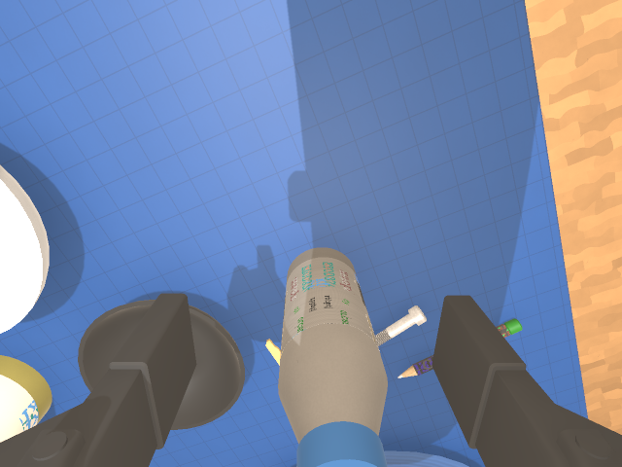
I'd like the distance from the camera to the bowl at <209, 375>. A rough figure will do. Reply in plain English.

I'd say 26 centimeters.

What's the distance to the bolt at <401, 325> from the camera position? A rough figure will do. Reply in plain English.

I'd say 24 centimeters.

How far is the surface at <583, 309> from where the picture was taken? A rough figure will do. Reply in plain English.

Close to 112 centimeters.

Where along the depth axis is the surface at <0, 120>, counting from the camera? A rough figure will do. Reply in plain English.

Estimated at 19 centimeters.

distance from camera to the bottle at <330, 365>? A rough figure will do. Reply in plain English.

The camera is 13 centimeters from the bottle at <330, 365>.

